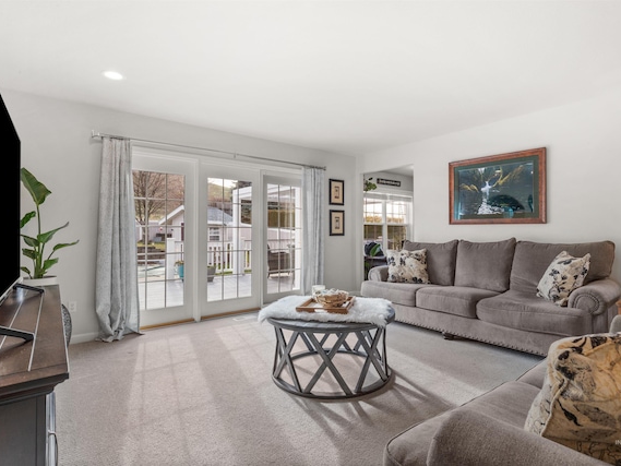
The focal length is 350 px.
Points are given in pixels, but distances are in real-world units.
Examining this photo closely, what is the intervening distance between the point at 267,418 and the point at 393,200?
5677 millimetres

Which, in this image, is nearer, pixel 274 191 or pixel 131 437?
pixel 131 437

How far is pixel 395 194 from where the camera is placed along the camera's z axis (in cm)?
701

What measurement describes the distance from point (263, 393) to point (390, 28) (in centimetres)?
252

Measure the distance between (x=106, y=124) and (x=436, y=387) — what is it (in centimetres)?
390

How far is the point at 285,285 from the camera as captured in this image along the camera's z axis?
520 centimetres

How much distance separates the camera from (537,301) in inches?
119

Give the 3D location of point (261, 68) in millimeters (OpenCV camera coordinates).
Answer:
(-384, -1297, 2775)

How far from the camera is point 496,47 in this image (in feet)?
8.00

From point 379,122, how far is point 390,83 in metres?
1.11

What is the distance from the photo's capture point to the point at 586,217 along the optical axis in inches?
135

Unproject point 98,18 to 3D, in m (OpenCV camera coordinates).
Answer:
(-1.28, -1.30, 2.16)

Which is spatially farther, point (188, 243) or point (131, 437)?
point (188, 243)

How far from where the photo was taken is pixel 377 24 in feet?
7.21

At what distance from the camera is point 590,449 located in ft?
2.48

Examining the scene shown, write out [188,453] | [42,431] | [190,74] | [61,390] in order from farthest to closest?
[190,74] > [61,390] > [188,453] > [42,431]

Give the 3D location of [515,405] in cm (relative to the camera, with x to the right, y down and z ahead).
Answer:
(76, 64, 129)

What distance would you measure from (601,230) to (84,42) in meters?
4.62

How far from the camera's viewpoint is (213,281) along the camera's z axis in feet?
14.7

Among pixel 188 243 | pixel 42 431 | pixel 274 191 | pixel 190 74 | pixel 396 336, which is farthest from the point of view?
pixel 274 191

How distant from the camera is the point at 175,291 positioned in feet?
13.8

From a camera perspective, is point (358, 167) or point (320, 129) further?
point (358, 167)

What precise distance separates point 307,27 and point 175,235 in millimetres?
2840
